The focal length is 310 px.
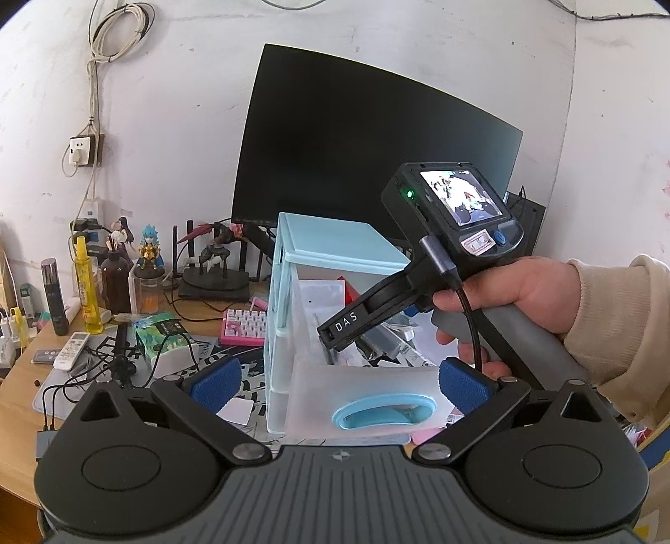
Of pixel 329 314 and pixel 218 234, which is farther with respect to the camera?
pixel 218 234

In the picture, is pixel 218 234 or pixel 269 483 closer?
pixel 269 483

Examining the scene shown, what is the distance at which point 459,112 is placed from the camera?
56.3 centimetres

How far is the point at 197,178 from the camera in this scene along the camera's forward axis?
802mm

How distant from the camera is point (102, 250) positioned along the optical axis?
663 mm

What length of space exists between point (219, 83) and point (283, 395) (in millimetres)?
818

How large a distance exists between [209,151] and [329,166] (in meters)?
0.44

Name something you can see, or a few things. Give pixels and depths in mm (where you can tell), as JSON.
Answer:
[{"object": "light-blue drawer cabinet", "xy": [326, 247], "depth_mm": 385}, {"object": "remote", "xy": [70, 349]}, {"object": "dark monitor", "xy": [368, 168], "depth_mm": 590}, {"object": "green pack", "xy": [161, 334], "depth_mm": 521}, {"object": "pink keyboard", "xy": [245, 328], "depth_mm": 673}]

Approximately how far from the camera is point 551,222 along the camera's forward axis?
110.1 cm

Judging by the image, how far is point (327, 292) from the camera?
35.8 cm

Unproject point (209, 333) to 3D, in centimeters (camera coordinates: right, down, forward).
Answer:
(-30.5, 10.8, 66.3)

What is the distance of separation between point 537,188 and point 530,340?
47.87 inches

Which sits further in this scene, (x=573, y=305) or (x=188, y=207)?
(x=188, y=207)

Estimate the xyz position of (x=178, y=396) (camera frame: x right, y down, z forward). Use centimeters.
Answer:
(-4.9, 3.3, 8.0)

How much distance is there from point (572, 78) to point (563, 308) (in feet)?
4.82

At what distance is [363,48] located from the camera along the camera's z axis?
0.73 m

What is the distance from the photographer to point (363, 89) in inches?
19.99

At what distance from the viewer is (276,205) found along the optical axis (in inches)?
23.16
